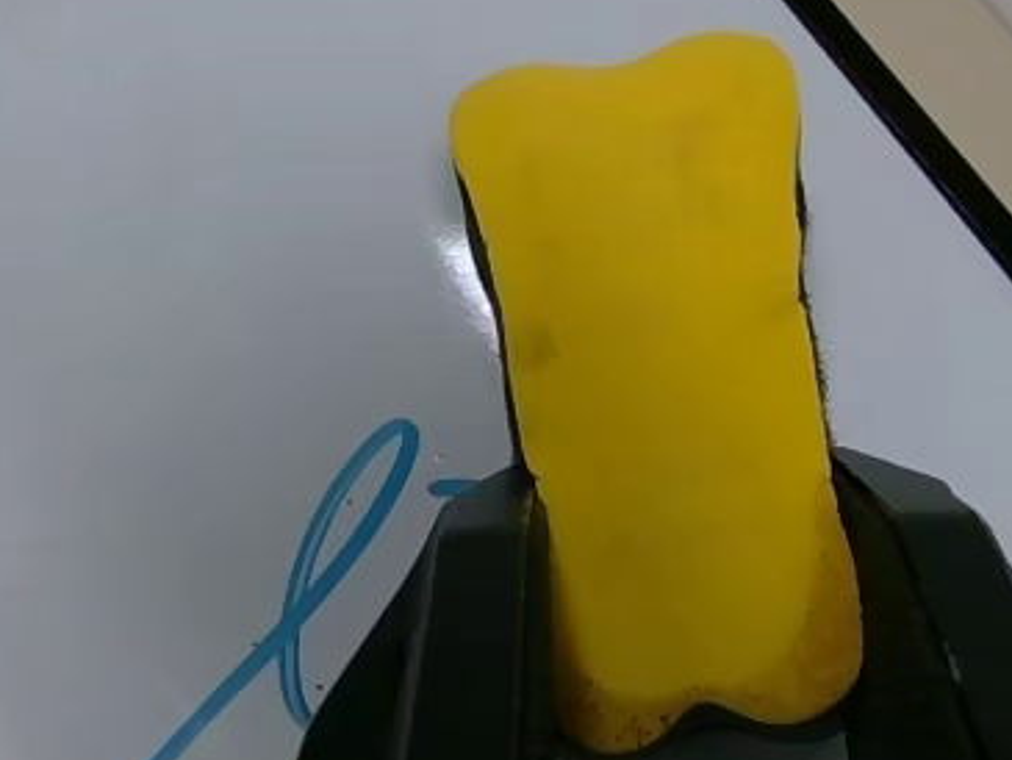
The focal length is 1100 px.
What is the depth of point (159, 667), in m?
0.119
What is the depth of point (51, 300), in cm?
13.2
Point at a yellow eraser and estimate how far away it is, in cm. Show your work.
Position in the image: (664, 361)
Opposite edges: (515, 421), (818, 366)
Apparent size = sqrt((818 - 515)**2 + (421 - 366)**2) = 308 px
True size ~ 2.7 cm
Distance = focal length * true size / apparent size = 1100 * 2.7 / 308 = 9.6 cm
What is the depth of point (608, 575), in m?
0.088
